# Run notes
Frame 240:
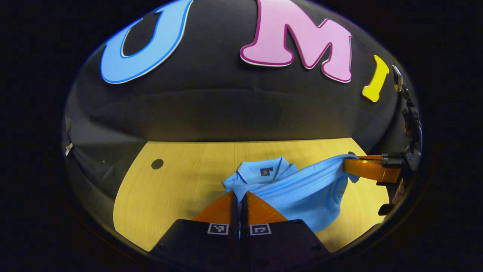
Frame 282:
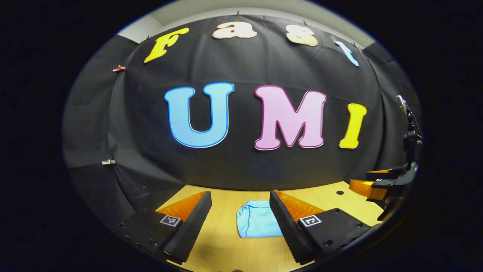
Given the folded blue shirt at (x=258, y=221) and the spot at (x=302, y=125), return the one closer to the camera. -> folded blue shirt at (x=258, y=221)
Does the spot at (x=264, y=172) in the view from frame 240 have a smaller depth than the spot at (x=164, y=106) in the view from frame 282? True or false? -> true
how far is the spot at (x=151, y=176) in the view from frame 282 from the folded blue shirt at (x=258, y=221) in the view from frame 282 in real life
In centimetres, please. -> 64.5
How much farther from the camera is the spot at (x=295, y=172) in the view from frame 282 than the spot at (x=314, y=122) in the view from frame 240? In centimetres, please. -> 19.9
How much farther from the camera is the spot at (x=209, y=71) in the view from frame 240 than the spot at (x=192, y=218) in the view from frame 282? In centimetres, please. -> 13.2
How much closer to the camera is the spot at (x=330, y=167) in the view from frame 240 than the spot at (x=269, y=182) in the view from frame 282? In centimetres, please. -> 42.4
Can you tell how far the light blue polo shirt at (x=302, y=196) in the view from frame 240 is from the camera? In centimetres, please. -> 14.9
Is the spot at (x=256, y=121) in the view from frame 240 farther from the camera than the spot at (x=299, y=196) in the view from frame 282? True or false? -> false
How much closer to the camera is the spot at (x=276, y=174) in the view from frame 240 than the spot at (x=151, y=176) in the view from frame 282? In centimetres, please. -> 19.6
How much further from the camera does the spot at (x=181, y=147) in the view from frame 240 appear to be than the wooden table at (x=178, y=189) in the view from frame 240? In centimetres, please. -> 14.5
